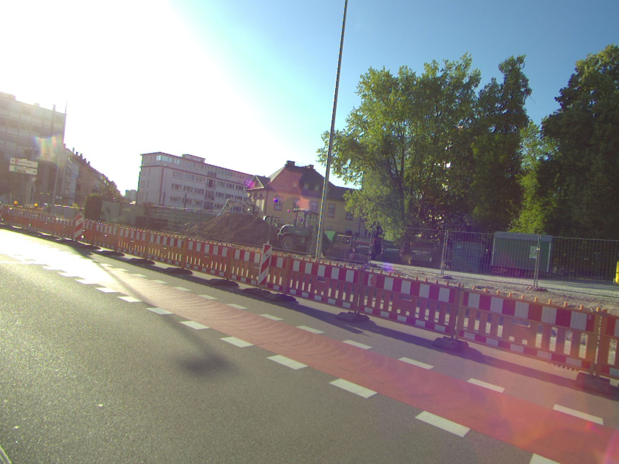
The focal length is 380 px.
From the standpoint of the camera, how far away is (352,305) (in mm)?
8447

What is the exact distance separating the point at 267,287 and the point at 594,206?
26.2 meters

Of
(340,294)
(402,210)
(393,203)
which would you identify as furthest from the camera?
(402,210)

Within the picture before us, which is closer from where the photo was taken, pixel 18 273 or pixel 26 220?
pixel 18 273

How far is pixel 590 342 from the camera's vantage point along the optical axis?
785 centimetres

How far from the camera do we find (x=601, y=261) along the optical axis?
2609 cm

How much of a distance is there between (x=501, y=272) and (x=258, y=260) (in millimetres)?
21717

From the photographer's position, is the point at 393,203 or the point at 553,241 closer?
the point at 553,241

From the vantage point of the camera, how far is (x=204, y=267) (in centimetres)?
1413

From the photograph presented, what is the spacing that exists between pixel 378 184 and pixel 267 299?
3117 centimetres

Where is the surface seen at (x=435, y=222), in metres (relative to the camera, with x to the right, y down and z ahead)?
(16.45, -1.13, 49.07)

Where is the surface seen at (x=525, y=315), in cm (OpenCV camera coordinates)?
(362, 135, 619)

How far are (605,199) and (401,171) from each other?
20.8m

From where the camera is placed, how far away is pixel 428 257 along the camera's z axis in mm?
28128

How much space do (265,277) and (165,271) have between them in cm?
393

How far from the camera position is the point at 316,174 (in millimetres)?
79013

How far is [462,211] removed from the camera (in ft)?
144

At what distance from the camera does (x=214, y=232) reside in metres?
26.7

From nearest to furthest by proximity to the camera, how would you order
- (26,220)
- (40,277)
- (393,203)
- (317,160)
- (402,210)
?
(40,277) → (26,220) → (317,160) → (393,203) → (402,210)

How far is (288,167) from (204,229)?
52.2m

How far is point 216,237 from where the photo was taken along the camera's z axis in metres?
25.9

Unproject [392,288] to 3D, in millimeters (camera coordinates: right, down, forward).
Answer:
(1737, 1138, 7863)

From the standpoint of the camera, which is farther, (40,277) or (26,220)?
(26,220)
